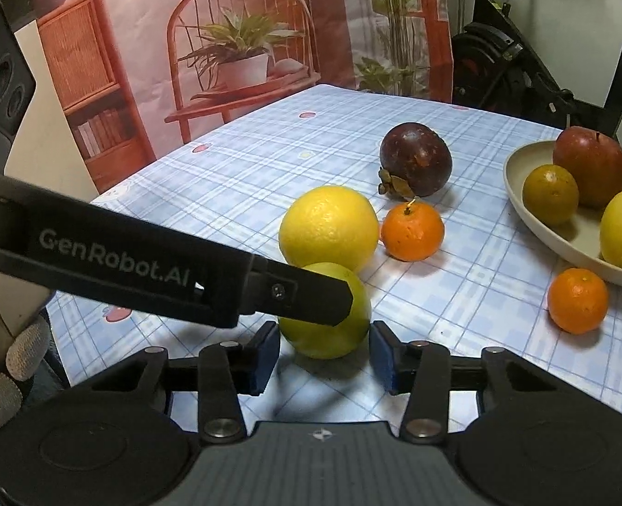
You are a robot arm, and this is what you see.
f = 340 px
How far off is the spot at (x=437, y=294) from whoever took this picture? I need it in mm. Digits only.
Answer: 188
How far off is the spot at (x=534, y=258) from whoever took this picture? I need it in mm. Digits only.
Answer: 192
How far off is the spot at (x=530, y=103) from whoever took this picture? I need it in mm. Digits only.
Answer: 897
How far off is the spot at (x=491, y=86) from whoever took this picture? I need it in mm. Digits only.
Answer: 968
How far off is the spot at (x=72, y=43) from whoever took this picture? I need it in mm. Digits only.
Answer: 597
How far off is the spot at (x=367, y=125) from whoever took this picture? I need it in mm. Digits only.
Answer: 408
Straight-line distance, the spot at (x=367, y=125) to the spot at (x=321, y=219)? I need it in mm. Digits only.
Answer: 277
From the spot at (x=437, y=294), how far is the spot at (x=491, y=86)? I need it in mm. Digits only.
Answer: 1124
